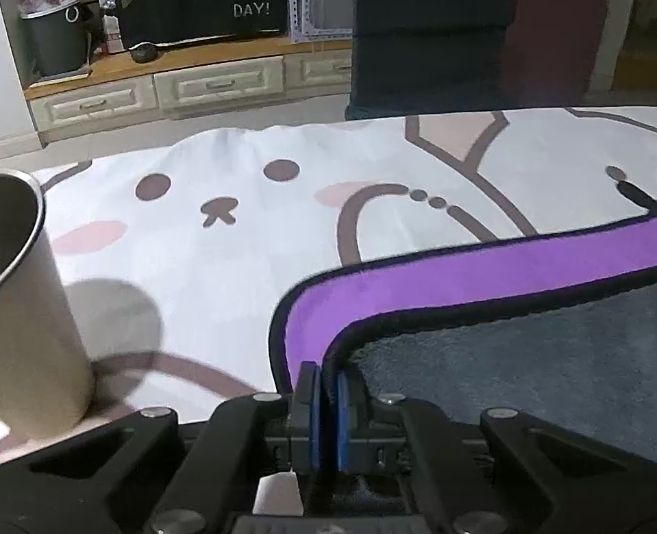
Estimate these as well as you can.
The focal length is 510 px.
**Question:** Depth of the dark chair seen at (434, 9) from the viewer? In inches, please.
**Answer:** 35.9 in

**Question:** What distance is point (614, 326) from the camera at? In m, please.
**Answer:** 0.197 m

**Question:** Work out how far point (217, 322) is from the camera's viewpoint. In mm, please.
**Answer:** 254 mm

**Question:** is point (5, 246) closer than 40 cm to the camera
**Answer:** yes

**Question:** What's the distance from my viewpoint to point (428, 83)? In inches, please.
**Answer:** 40.9 in

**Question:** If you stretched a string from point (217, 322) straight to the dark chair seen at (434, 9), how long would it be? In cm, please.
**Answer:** 89.1 cm

